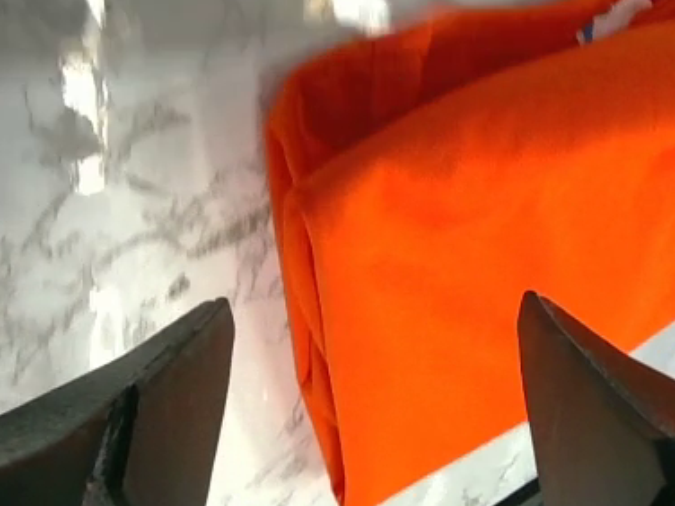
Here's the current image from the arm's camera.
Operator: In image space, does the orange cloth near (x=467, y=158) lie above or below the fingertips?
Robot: In the 2D image, the orange cloth near (x=467, y=158) is above the fingertips.
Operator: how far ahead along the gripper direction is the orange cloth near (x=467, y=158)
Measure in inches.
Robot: 1.7 inches or so.
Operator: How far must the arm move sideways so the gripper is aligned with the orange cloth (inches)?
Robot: Just about 0.9 inches right.
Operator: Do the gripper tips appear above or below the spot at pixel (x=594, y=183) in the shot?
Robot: The gripper tips appear below the spot at pixel (x=594, y=183) in the shot.
